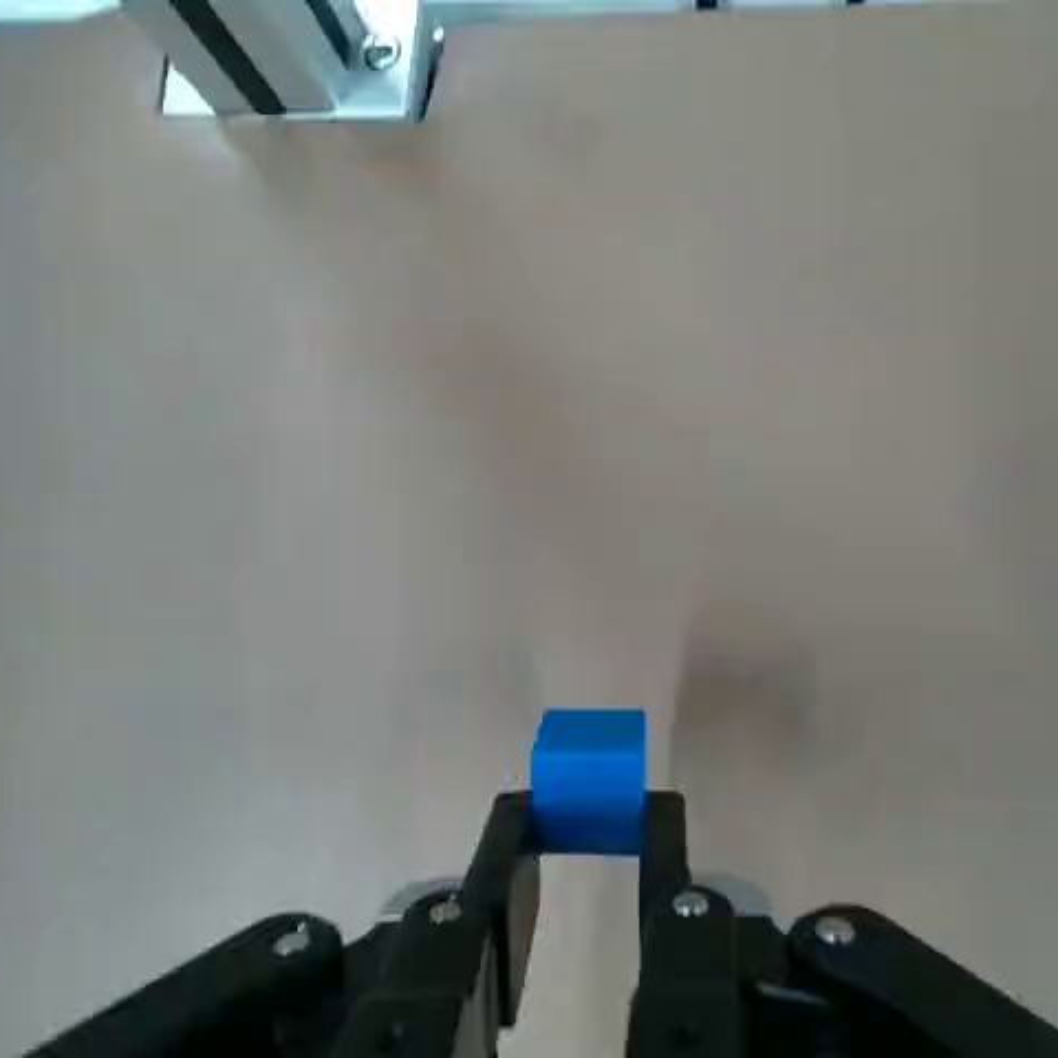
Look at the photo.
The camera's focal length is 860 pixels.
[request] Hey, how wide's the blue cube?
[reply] about 2.0 cm
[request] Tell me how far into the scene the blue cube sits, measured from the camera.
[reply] about 14.7 cm
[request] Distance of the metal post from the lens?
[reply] about 22.9 cm
